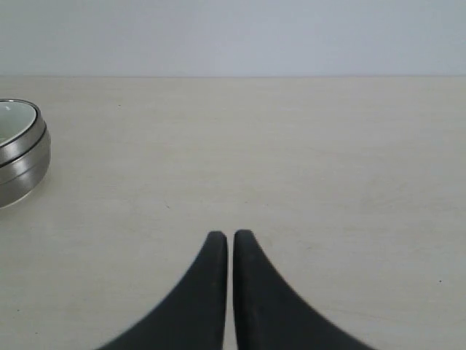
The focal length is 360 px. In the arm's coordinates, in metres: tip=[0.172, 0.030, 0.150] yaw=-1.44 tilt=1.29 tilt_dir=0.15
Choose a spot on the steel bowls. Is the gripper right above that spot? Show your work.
Steel bowls: at (21, 162)
Spot straight below the gripper: below the image
Gap right in the image ≈ -0.215 m
Gap up in the image ≈ 0.214 m
Image right, in the arm's axes = (cos(yaw), sin(yaw)) = (cos(-1.44), sin(-1.44)) = (0.130, -0.991)
Image up, in the arm's axes = (-sin(yaw), cos(yaw)) = (0.991, 0.130)
Move = gap right * image right + gap up * image up = -0.215 * (0.130, -0.991) + 0.214 * (0.991, 0.130) = (0.184, 0.241) m
Target = tip + move = (0.172, 0.030) + (0.184, 0.241) = (0.356, 0.271) m
Distance to move = sqrt(0.184^2 + 0.241^2) = 0.303 m
Lined up (within 0.02 m)? 0.303 >= 0.02, so no
